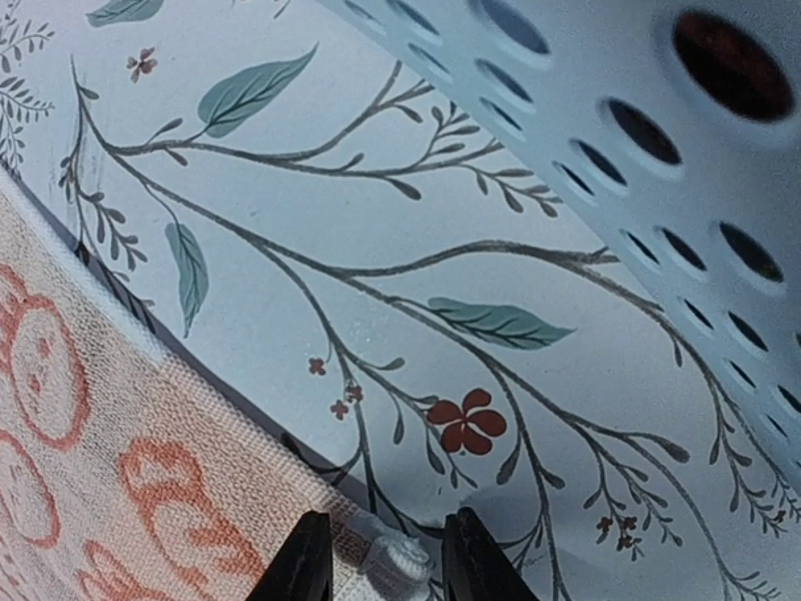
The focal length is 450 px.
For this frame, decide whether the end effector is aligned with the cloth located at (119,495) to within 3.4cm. no
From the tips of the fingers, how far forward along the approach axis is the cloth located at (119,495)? 0.6in
